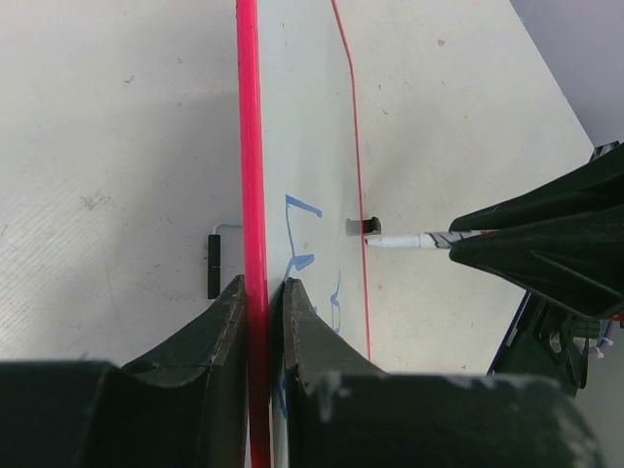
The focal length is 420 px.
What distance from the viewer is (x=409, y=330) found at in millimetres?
460

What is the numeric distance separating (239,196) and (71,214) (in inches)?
5.31

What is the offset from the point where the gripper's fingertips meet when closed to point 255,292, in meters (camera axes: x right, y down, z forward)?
(-0.001, -0.002, -0.028)

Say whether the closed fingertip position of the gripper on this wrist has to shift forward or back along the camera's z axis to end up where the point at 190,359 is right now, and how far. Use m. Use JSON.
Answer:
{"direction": "back", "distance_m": 0.072}

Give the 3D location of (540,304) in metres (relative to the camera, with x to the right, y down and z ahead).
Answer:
(0.309, 0.096, 0.590)

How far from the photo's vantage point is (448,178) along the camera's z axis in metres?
0.52

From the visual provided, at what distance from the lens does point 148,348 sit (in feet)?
1.03

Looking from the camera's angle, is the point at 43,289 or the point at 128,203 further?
the point at 128,203

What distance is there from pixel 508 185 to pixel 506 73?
0.527ft

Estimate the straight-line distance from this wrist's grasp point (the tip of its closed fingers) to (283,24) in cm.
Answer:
10.6

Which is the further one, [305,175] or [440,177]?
[440,177]

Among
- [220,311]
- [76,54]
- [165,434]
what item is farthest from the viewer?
[76,54]

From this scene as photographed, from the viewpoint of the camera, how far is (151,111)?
1.099 ft

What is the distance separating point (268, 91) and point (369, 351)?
0.33 m

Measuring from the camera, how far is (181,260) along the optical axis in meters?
0.34

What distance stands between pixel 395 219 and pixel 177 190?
237 mm

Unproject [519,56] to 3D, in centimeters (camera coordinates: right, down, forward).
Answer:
(29.7, -25.6, 62.7)

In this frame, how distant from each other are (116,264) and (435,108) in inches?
15.84

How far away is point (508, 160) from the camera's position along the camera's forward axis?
0.59 m

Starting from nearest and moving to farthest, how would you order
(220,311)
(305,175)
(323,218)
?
1. (220,311)
2. (305,175)
3. (323,218)

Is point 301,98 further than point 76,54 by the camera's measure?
No

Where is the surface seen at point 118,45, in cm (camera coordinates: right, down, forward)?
(-15.5, -15.1, 32.6)

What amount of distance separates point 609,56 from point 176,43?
2.163 feet

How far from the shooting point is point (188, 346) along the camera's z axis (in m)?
0.08

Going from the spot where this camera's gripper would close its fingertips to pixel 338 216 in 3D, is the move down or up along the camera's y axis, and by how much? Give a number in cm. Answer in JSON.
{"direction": "up", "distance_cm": 3.0}

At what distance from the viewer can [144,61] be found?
0.34 meters

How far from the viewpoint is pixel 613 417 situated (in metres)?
0.66
